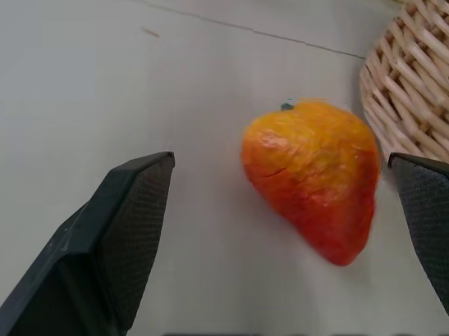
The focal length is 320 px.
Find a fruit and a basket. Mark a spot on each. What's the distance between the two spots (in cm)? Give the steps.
Fruit: at (310, 155), depth: about 12.5 cm
Basket: at (437, 77), depth: about 15.1 cm
Gap in the image plane: about 7.4 cm
Depth gap = 15.1 - 12.5 = 2.6 cm
Distance = sqrt(gap in the image plane^2 + depth gap^2) = sqrt(7.4^2 + 2.6^2) = 7.8 cm
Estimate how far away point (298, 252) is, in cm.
13.9
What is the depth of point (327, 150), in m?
0.127
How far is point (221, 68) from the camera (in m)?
0.195
